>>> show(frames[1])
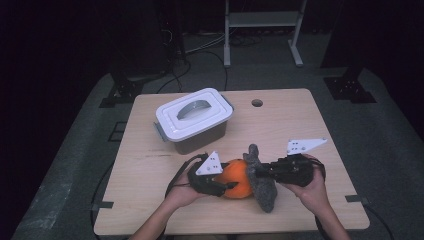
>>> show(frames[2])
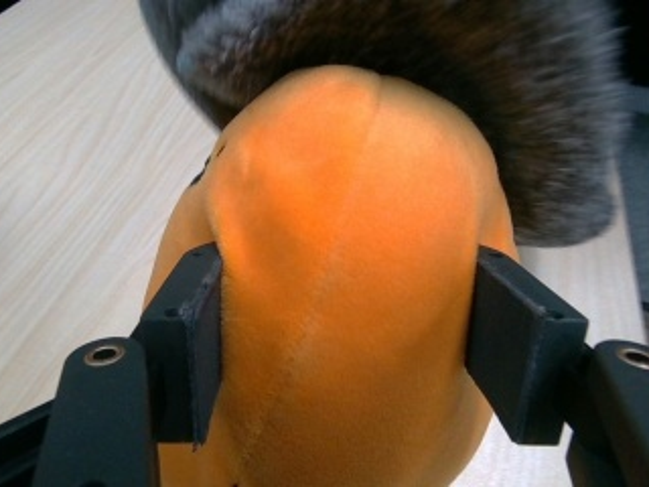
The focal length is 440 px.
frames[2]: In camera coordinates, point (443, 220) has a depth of 3.2 inches.
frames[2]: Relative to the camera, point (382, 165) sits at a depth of 3.1 inches.
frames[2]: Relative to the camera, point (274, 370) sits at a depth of 3.1 inches.
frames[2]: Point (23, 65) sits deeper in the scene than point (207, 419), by 12.7 inches.
